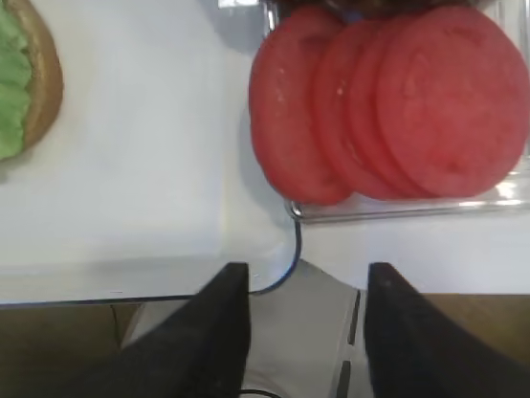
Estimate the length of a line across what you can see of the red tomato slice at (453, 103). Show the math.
True size ≈ 8.1 cm
Edges: (453, 7), (453, 196)
Apparent size = 196 − 7 = 189 px
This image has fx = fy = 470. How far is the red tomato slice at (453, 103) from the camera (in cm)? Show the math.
Depth = focal length × true size ÷ apparent size = 470 × 8.1 ÷ 189 = 20.1 cm
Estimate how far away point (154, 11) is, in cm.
23.6
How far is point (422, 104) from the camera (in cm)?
19.5
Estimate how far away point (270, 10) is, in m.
0.224
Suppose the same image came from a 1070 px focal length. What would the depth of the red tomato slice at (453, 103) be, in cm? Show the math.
Depth = focal length × true size ÷ apparent size = 1070 × 8.1 ÷ 189 = 45.9 cm
